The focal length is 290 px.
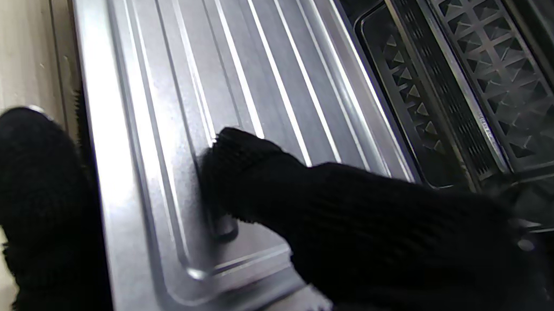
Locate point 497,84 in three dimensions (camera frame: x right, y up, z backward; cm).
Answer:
(19.1, 6.2, -27.8)

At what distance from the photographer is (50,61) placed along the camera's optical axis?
0.13 m

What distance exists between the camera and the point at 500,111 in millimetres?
278

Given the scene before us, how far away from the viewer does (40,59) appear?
0.13 meters

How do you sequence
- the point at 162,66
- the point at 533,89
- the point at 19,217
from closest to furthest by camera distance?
the point at 19,217 → the point at 162,66 → the point at 533,89

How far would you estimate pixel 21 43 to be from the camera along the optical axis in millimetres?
123

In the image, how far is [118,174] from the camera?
0.281ft

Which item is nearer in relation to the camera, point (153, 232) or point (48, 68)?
point (153, 232)

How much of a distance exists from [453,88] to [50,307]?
0.34 meters

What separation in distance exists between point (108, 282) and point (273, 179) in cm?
5.4

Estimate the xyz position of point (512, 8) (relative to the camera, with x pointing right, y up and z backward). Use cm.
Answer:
(19.6, 12.4, -26.8)

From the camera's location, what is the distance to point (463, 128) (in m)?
0.29

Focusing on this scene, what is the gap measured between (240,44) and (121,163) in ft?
0.31

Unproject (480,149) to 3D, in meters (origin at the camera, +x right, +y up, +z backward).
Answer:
(0.178, 0.006, -0.283)

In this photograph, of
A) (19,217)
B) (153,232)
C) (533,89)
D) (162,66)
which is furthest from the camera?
(533,89)

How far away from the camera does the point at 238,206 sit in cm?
9.5

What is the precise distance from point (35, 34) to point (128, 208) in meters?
0.11

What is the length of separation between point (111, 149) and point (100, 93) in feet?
0.07

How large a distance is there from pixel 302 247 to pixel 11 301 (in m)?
0.11

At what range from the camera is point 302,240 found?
0.242 feet

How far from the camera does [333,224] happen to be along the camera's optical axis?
6.9 cm

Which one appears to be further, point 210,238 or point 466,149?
point 466,149
